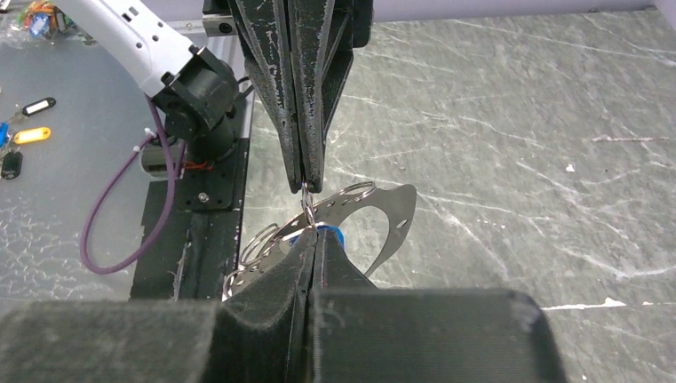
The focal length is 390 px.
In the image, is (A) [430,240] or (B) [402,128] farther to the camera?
(B) [402,128]

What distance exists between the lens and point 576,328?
410 mm

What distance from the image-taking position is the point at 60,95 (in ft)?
1.97

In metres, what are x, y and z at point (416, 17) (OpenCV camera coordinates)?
(0.142, -0.316, 0.696)

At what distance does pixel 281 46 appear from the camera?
12.8 cm

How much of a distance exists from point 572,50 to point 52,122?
82.8 cm

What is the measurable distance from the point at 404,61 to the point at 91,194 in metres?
0.50

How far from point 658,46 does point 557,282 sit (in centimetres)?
47.8

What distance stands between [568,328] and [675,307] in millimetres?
122

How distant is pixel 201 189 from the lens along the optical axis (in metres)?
0.50

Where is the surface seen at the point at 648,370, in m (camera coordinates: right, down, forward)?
(0.314, 0.180, 0.387)

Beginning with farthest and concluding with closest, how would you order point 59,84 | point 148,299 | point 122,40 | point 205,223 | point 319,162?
point 59,84, point 205,223, point 148,299, point 122,40, point 319,162

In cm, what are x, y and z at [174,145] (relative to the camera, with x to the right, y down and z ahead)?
(-22.5, -6.4, 52.8)

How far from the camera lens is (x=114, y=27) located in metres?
0.37

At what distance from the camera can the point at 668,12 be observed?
664 mm

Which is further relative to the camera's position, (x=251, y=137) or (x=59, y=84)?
(x=59, y=84)

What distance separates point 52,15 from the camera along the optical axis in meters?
0.65

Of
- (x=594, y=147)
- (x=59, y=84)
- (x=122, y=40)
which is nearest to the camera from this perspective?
(x=122, y=40)

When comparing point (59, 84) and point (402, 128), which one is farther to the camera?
point (59, 84)

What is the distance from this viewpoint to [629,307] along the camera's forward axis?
418mm

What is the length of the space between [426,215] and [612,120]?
32.1cm

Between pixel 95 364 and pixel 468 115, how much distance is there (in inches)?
23.09

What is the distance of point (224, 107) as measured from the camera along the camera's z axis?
441 mm
